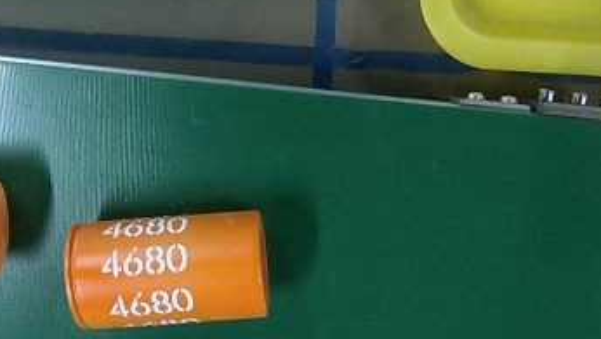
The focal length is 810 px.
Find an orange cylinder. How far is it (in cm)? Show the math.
Position in the image: (164, 268)
Edges: (67, 276), (264, 264)
Size in pixels = sqrt((264 - 67)**2 + (276 - 264)**2) = 197 px
Physical size ~ 8.3 cm
Depth = focal length * physical size / size in pixels = 810 * 8.3 / 197 = 34.1 cm
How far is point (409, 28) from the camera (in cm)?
40.4
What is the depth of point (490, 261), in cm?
36.4
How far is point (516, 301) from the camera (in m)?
0.370
